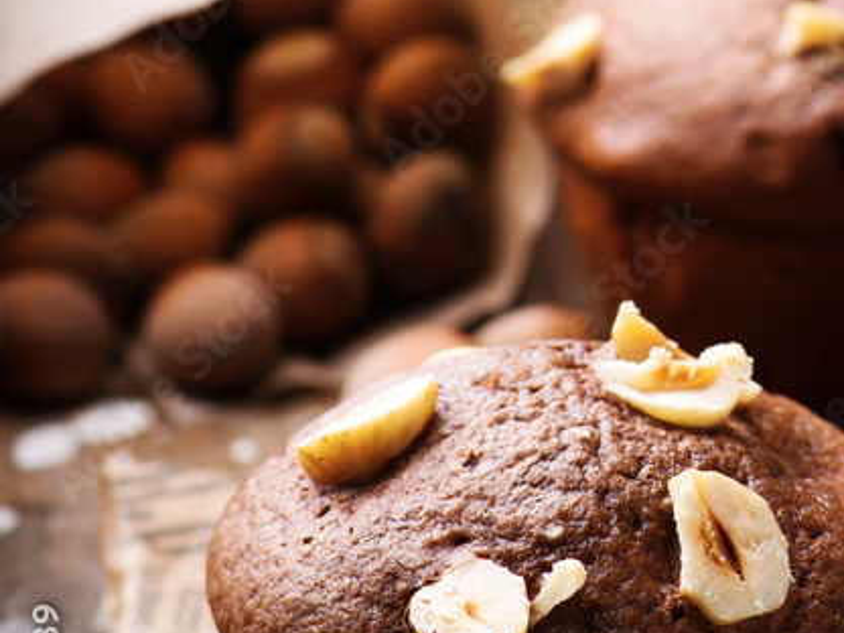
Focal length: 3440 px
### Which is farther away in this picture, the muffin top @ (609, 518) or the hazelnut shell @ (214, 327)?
The hazelnut shell is further away.

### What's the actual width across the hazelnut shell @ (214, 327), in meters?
My estimate is 0.018 meters.

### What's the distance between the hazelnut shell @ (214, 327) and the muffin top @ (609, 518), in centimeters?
Roughly 14.5 centimeters.

